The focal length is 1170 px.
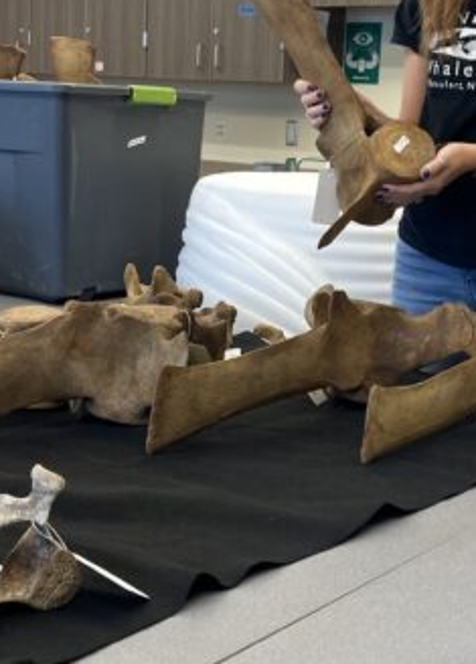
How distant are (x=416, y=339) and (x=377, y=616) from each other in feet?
1.50

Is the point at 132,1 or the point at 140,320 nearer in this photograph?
the point at 140,320

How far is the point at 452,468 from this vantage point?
3.44ft

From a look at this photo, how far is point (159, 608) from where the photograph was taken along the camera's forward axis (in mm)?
750

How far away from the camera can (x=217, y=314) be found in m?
1.16

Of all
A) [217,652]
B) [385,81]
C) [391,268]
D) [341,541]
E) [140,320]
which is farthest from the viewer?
[385,81]

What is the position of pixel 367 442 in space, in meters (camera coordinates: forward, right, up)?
(1.03, 0.11, -0.10)

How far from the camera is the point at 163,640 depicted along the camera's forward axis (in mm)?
722

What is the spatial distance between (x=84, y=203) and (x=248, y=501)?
1.10 metres

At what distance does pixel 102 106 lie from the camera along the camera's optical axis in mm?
1943

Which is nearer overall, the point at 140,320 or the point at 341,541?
the point at 341,541

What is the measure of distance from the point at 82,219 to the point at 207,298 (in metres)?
0.27

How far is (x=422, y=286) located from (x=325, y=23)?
322 cm

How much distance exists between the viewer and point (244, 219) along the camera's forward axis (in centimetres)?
204

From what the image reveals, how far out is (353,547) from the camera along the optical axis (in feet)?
2.89

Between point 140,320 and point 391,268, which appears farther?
point 391,268

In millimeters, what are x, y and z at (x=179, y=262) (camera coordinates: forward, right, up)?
(2136, -108, 128)

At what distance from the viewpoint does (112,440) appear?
1067mm

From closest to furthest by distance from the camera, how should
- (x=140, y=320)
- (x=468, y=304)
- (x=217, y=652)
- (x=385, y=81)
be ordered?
(x=217, y=652), (x=140, y=320), (x=468, y=304), (x=385, y=81)

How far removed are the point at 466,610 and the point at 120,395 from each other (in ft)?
1.34

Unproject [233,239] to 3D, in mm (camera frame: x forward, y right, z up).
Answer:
(2026, -7, 160)

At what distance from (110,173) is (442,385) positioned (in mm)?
1033

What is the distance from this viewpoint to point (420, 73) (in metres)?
1.61
